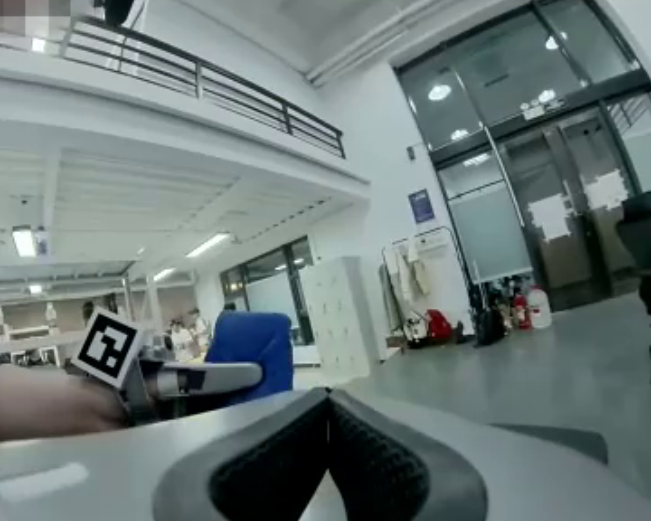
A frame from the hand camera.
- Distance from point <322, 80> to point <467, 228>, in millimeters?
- about 3374 mm
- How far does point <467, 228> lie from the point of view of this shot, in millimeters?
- about 3505 mm
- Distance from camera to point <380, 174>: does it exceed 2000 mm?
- yes
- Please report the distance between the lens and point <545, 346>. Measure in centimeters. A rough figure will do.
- about 211 cm
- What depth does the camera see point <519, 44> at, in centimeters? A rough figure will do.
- about 277 cm
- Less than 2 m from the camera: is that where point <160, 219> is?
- no
